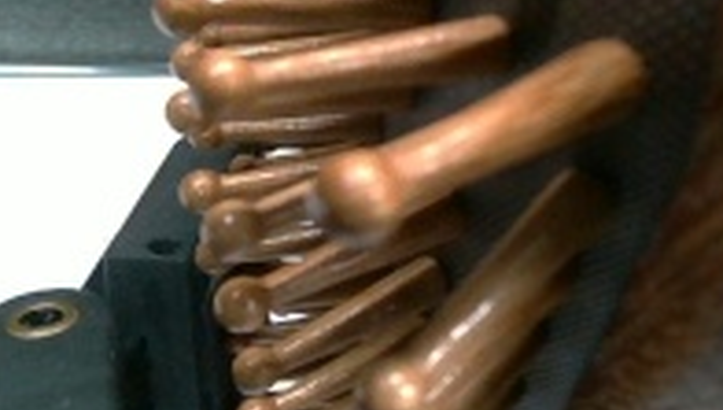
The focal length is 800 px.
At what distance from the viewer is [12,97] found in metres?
0.337

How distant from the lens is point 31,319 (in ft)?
0.256

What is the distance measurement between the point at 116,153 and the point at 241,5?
0.922ft

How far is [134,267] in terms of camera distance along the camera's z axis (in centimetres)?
8.1

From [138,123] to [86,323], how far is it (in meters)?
0.286

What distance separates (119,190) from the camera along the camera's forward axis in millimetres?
319

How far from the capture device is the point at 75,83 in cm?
35.4

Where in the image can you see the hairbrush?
(706,116)

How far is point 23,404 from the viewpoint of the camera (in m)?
0.066

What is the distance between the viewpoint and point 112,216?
1.007 feet

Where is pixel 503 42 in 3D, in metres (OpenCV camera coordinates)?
(0.011, -0.013, 0.062)

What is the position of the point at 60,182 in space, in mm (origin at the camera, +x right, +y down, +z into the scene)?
(-117, -9, 314)

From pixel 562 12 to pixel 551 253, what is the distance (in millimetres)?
17

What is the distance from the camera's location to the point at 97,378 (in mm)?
69
